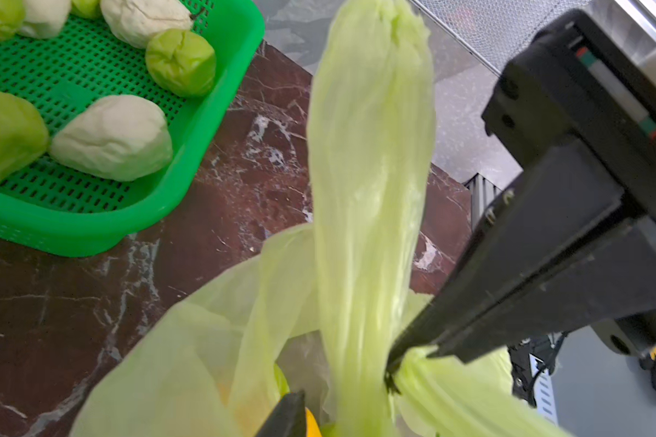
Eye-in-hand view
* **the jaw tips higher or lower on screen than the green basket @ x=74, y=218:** lower
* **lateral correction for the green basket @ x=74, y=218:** left
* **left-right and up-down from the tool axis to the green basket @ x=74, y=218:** 184 mm left, then 20 mm down
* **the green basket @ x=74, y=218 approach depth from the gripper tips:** 130 mm
